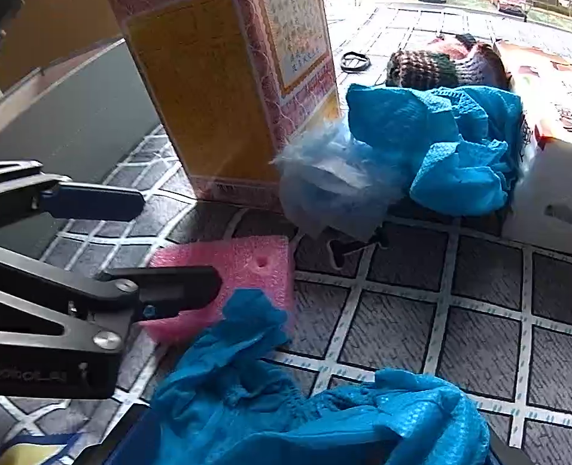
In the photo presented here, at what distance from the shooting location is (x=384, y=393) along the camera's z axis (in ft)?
0.311

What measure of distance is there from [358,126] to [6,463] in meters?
0.214

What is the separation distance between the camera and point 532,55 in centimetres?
18.0

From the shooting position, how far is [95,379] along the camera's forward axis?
0.081m

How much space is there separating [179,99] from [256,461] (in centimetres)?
16.6

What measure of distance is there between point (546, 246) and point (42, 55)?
60.42 inches

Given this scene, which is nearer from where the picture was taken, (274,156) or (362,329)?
(362,329)

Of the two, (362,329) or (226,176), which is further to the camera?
(226,176)

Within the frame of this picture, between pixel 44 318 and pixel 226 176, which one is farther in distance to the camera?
pixel 226 176

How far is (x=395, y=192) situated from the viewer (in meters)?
0.149

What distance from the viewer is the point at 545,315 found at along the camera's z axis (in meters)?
0.130

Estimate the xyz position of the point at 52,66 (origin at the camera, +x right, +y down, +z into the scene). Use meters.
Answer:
(-0.290, -0.225, 0.365)

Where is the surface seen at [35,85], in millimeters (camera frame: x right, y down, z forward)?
(-319, -207, 371)

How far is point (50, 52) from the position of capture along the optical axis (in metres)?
1.052

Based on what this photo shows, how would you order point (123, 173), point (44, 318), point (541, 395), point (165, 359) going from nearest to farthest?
point (44, 318) < point (541, 395) < point (165, 359) < point (123, 173)

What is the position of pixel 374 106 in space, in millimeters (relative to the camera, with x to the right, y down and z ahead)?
(37, -55, 150)

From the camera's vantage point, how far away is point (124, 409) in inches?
5.42

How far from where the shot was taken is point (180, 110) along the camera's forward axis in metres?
0.183

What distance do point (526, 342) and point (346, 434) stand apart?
97 mm

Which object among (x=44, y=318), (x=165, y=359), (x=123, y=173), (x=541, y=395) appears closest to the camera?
(x=44, y=318)

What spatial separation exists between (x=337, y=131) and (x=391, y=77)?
7.0 cm

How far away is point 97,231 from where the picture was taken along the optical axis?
0.794 ft

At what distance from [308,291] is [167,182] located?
14.3cm
